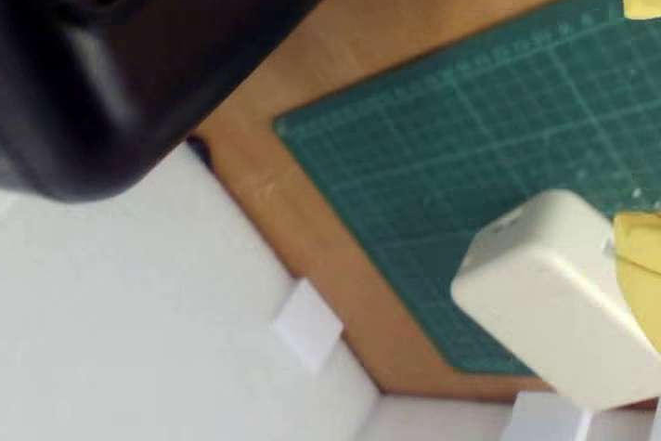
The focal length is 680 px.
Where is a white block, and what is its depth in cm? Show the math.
Pixel: (309, 326)
Edge pixels: (286, 300), (331, 350)
Size in pixels = √((331 − 286)² + (350 − 300)²) = 67 px
Actual size ≈ 8.1 cm
Depth = focal length × actual size / size in pixels = 680 × 8.1 / 67 = 82.2 cm
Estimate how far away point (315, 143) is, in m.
0.643
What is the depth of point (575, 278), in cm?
46.8
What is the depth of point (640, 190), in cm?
46.9
